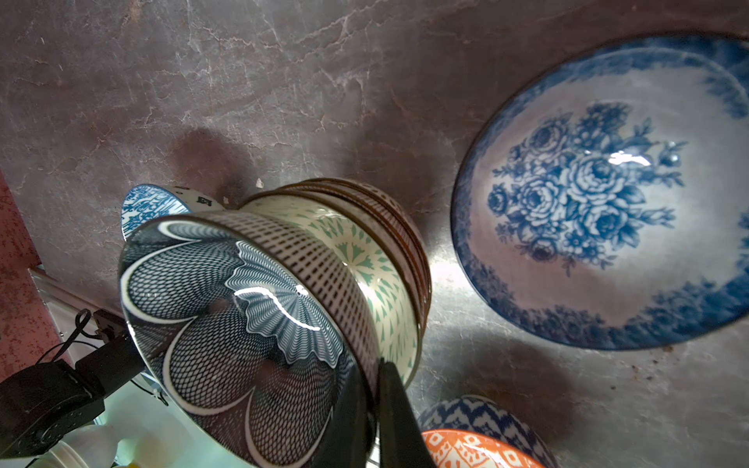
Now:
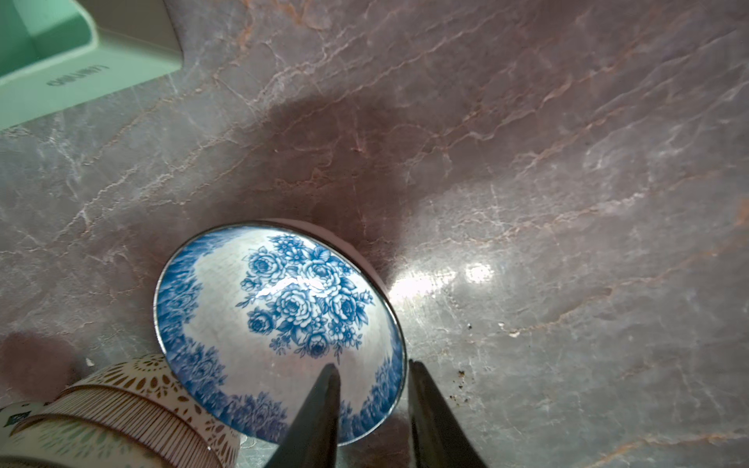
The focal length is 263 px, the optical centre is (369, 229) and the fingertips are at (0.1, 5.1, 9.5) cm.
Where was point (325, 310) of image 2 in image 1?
[571, 217]
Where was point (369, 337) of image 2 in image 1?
[633, 260]
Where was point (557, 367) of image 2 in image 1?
out of view
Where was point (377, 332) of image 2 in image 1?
[659, 257]
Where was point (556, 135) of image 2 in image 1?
out of view
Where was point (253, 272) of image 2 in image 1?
[529, 141]
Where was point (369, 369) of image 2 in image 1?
[630, 291]
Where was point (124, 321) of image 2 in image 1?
[318, 155]
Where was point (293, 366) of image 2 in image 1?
[513, 259]
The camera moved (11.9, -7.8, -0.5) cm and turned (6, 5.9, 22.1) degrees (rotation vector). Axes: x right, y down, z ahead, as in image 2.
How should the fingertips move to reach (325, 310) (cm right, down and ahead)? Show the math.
Match in image 1: (571, 217)
Lens distortion: small
With the camera's turn undone = (571, 217) rotated by (-6, -5.9, -22.1) degrees = (517, 179)
Disparity in x = 517 − 325 = 192 px
Pixels from centre = 517 − 369 = 148 px
Depth = (focal length × move right − pixels from centre × move ahead) ÷ disparity = (263 × 11.9 − 148 × (-0.5)) ÷ 192 = (3129.7 − (-74)) ÷ 192 = 3203.7 ÷ 192 = 16.7 cm
Right of the camera ≈ -2.8 cm
Down from the camera ≈ 4.8 cm
From the fingertips = (right, down, depth) − fingertips = (-2.8, 4.8, 16.7) − (0.1, 5.1, 9.5) = (-2.9, -0.3, 7.2) cm
Between the fingers? no
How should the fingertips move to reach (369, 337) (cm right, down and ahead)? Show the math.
Match in image 1: (633, 260)
Lens distortion: small
With the camera's turn undone = (633, 260) rotated by (-6, -5.9, -22.1) degrees = (582, 195)
Disparity in x = 582 − 369 = 213 px
Pixels from centre = 582 − 369 = 213 px
Depth = (focal length × move right − pixels from centre × move ahead) ÷ disparity = (263 × 11.9 − 213 × (-0.5)) ÷ 213 = (3129.7 − (-106.5)) ÷ 213 = 3236.2 ÷ 213 = 15.2 cm
Right of the camera ≈ 0.0 cm
Down from the camera ≈ 5.8 cm
From the fingertips = (right, down, depth) − fingertips = (0.0, 5.8, 15.2) − (0.1, 5.1, 9.5) = (-0.1, 0.7, 5.7) cm
Between the fingers? no
